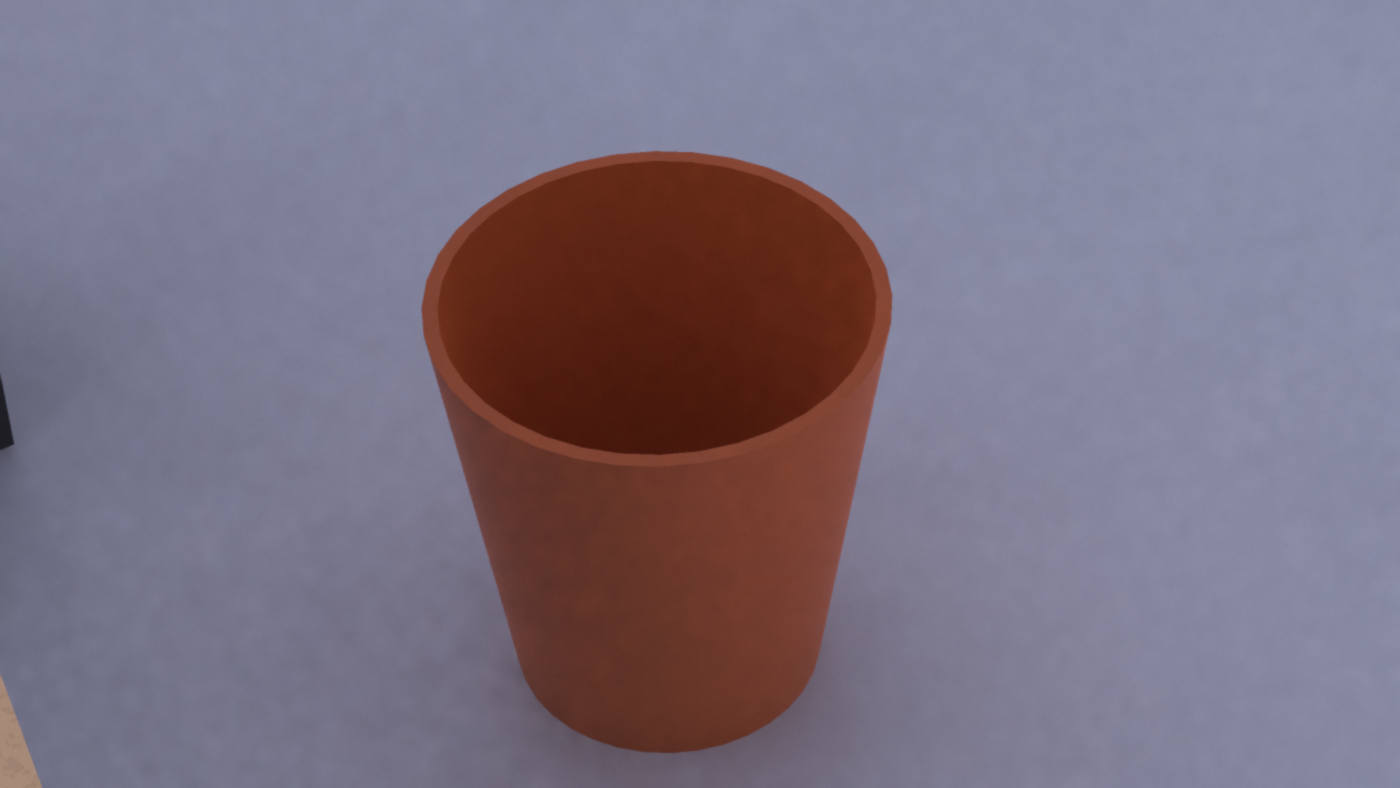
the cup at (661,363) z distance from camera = 77 cm.
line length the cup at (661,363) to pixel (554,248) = 4 cm.
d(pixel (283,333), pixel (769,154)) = 12 cm.
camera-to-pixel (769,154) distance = 89 cm.
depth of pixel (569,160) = 89 cm.
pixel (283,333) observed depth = 85 cm.
